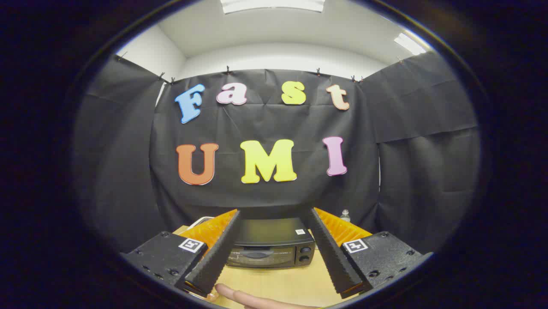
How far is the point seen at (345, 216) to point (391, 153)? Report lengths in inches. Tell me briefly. That's roughly 27.3 inches.
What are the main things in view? Colourful letters, black curtains, a toaster oven, a table, gripper fingers, a hand, ceiling lights
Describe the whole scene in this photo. A fisheye view looks past two gripper fingers toward a tabletop set against black curtains. Colourful letters hang on the curtain in two rows, and a person's hand reaches in near the bottom. The pale wall and ceiling lights show above.
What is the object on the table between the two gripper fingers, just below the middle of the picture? It is a black toaster oven with knobs on its right side.
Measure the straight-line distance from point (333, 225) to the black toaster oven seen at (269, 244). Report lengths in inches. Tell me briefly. Just about 14.4 inches.
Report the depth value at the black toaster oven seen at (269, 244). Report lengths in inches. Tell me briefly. Approximately 13.9 inches.
